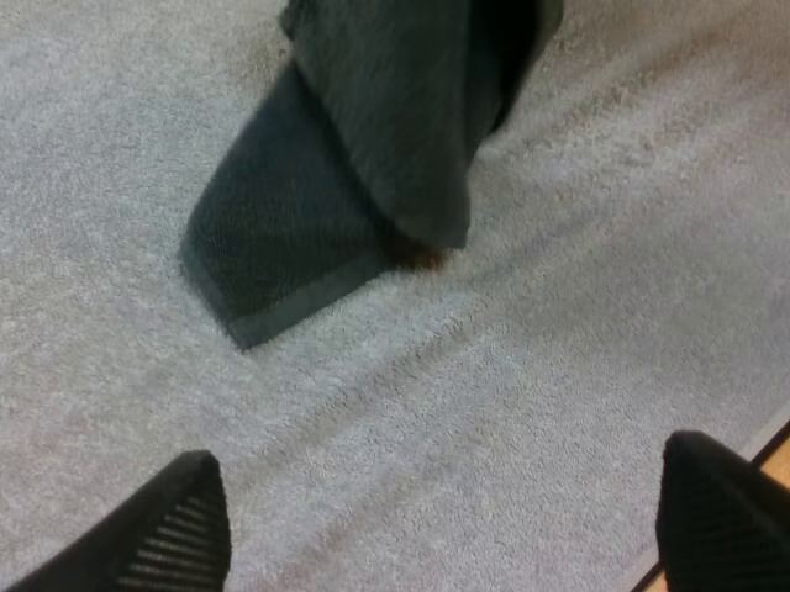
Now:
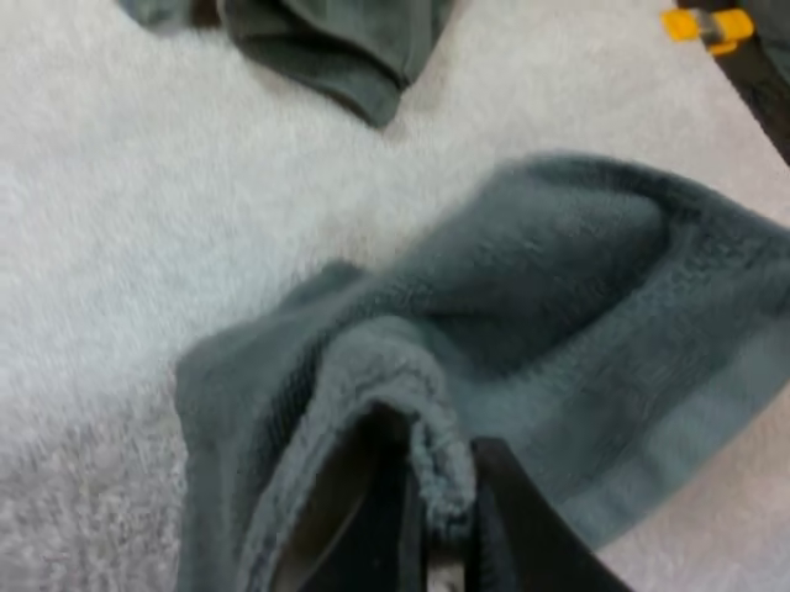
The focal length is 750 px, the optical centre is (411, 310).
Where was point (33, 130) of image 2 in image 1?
out of view
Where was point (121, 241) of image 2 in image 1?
[138, 67]
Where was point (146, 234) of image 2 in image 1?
[158, 60]
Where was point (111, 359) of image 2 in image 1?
[141, 155]
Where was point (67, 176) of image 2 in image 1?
[90, 26]
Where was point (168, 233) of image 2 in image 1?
[176, 57]
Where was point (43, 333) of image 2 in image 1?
[86, 141]
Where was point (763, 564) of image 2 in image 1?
out of view
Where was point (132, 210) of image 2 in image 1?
[144, 43]
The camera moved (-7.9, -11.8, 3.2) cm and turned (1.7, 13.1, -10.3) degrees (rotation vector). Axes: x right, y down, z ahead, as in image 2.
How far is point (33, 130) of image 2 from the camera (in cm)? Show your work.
Match in image 1: out of view, so can't triangulate
Estimated depth: about 32.9 cm
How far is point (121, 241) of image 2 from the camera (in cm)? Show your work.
Match in image 1: (138, 67)
Lens distortion: small
Corrected for the turn = (138, 67) rotated by (-1.7, -13.1, 10.3) degrees = (-19, 0)
Disparity in y = 0 - 241 = -241 px
Pixels from centre = 0 - 310 = -310 px
Depth = (focal length * move down - pixels from centre * move ahead) / disparity = (750 * (-11.8) - (-310) * 3.2) / (-241) = (-8850 - (-992)) / (-241) = -7858 / (-241) = 32.6 cm
